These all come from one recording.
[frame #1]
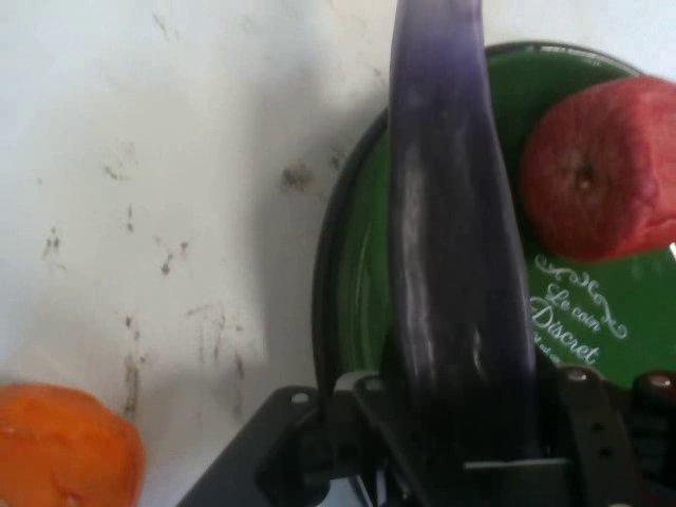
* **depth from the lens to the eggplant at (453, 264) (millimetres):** 157
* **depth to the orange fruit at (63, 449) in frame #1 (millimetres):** 157
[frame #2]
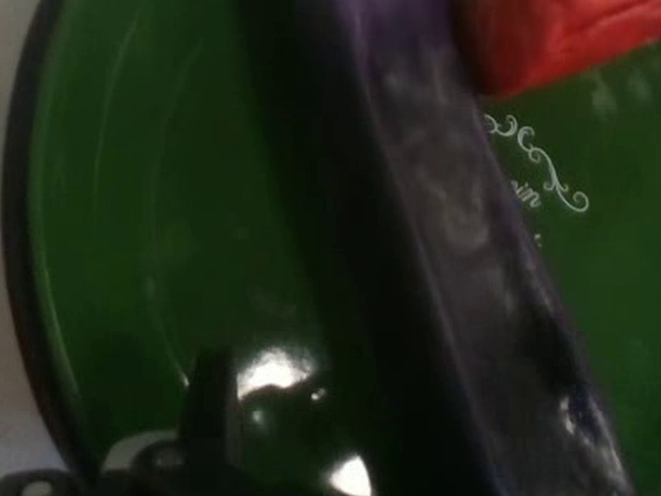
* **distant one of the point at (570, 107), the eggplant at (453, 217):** point at (570, 107)
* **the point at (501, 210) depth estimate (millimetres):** 223
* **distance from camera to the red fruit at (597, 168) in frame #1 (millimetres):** 207
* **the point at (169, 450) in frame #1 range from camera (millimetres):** 204
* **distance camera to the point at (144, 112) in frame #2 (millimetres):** 227
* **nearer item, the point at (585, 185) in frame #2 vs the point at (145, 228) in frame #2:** point at (145, 228) in frame #2
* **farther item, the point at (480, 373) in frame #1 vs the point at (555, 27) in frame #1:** point at (555, 27) in frame #1
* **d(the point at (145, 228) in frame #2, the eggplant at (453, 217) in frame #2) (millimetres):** 69
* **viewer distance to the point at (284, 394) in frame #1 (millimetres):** 139
